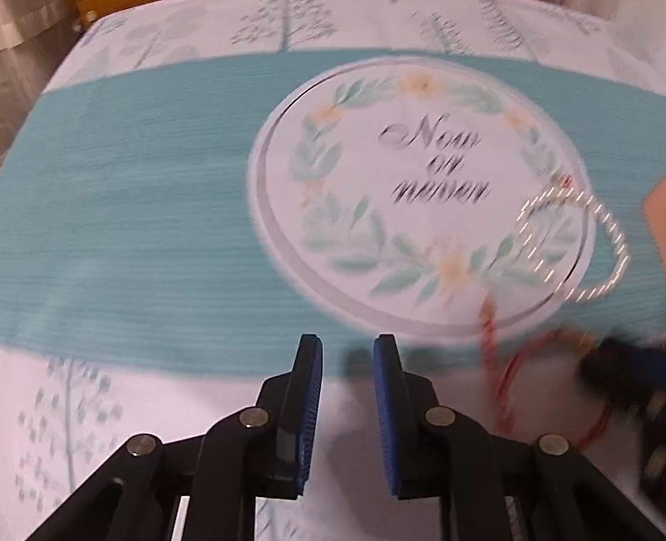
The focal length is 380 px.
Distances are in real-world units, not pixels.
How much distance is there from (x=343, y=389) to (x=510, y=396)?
0.243ft

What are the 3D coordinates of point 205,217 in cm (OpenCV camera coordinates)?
(-6.7, -2.7, 18.8)

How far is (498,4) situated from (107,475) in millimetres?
461

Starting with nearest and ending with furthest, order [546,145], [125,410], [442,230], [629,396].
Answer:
[629,396] → [125,410] → [442,230] → [546,145]

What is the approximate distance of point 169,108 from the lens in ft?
0.740

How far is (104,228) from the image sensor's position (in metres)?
0.187

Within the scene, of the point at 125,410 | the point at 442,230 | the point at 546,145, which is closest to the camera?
the point at 125,410

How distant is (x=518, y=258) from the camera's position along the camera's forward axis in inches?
6.85

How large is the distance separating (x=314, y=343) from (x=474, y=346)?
80 mm

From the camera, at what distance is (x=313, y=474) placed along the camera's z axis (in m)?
0.137

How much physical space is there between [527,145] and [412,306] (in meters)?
0.136

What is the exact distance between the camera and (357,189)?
0.631ft

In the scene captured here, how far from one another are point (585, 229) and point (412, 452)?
0.581 ft

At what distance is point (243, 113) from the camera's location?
0.220m

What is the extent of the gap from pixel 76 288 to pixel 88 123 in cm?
14.0

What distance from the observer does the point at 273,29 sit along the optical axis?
265mm

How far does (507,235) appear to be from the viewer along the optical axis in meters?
0.180

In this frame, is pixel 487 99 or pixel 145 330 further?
pixel 487 99

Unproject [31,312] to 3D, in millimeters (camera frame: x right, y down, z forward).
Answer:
(-176, 28, 165)

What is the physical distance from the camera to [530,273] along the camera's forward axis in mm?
170

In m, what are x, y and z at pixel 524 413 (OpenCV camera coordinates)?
(0.084, 0.065, 0.143)

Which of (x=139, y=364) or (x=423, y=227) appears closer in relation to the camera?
(x=139, y=364)
